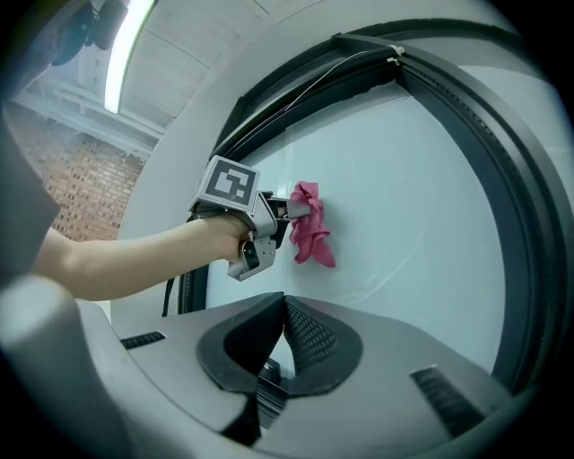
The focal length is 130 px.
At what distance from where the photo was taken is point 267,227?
0.566ft

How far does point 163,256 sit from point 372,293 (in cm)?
29.0

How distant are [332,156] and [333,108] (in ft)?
0.696

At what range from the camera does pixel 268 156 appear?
0.459 metres

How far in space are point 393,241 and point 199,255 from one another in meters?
0.277

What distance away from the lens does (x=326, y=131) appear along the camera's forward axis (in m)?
0.327

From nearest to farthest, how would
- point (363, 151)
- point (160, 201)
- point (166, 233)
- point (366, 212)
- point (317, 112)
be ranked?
point (166, 233)
point (366, 212)
point (363, 151)
point (317, 112)
point (160, 201)

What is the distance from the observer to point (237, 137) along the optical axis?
476 millimetres

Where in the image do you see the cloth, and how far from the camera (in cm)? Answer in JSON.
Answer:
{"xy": [311, 236], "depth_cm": 24.0}

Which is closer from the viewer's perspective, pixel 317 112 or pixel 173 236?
pixel 173 236

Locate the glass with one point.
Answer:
(413, 198)

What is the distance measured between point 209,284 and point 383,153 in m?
0.677

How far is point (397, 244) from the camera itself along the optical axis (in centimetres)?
17.5

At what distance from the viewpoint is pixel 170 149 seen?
48.9cm

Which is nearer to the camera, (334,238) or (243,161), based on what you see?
(334,238)

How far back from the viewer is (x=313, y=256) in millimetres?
258

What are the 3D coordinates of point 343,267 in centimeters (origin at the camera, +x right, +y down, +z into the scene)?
(10.3, 7.1, 21.7)

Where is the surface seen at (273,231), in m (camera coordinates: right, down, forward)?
(-0.014, 0.007, 0.183)

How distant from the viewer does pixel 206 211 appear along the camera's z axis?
164mm
